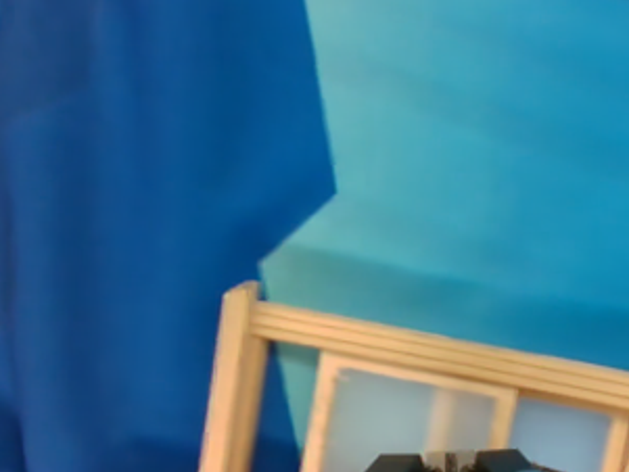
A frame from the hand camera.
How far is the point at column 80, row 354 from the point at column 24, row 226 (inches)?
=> 1.6 in
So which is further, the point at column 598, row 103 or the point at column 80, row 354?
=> The point at column 80, row 354
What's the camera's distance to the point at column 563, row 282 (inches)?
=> 10.6 in
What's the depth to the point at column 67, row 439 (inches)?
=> 12.0 in
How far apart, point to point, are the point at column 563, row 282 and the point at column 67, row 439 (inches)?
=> 6.2 in
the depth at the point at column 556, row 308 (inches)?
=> 10.6 in
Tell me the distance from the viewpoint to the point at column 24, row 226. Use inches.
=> 11.7 in
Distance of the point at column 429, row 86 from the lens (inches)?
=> 10.4 in
